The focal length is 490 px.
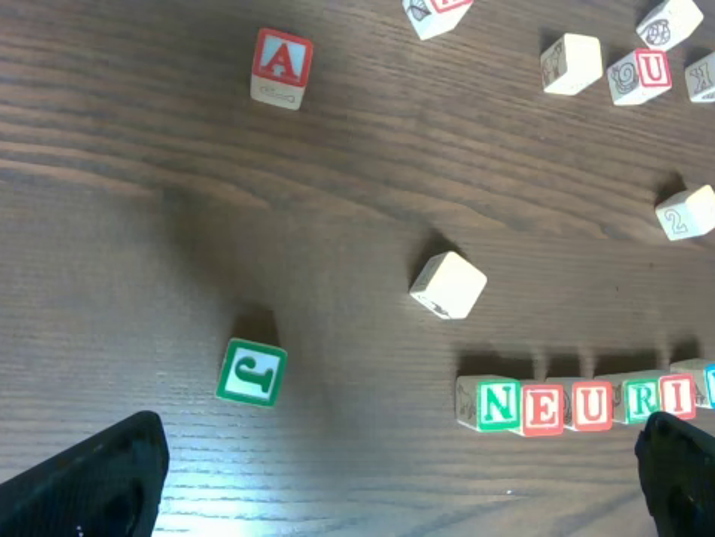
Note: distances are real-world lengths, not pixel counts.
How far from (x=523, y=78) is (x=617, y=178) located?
0.348 ft

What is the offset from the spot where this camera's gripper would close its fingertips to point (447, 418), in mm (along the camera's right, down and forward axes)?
(51, 62, 211)

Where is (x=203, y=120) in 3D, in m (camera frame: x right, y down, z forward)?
(-0.090, -0.087, 0.292)

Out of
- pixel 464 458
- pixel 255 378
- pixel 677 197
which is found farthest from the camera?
pixel 677 197

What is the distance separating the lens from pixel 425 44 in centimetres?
33.2

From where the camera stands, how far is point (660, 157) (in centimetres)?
37.1

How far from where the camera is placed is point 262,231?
292mm

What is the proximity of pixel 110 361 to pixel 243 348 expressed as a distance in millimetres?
74

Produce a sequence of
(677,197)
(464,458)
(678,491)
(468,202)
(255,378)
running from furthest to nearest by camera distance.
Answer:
(677,197) → (468,202) → (464,458) → (255,378) → (678,491)

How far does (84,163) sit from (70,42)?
69mm

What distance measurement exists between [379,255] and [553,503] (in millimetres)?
205

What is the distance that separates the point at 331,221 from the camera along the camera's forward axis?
0.303 m

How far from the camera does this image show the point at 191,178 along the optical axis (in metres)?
0.286

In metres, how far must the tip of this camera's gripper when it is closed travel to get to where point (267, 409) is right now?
0.201

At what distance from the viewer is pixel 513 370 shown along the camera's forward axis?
32.0cm

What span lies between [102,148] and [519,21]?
0.297 m

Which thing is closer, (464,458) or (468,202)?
(464,458)

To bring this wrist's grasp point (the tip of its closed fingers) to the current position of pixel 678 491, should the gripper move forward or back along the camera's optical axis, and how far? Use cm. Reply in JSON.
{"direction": "back", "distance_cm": 1.7}

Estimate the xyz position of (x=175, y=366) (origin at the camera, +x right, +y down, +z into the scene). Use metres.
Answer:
(-0.099, 0.053, 0.273)

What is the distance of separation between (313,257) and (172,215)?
83 millimetres

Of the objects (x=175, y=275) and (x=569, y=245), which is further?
(x=569, y=245)

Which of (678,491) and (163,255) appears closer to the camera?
(678,491)

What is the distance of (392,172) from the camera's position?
316 mm

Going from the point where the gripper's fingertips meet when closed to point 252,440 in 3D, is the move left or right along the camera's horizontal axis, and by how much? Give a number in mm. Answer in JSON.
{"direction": "left", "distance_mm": 66}

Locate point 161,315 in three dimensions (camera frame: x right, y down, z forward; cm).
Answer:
(-10.7, 2.6, 27.5)

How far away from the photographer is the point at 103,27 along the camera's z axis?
285 millimetres

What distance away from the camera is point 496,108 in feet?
1.115
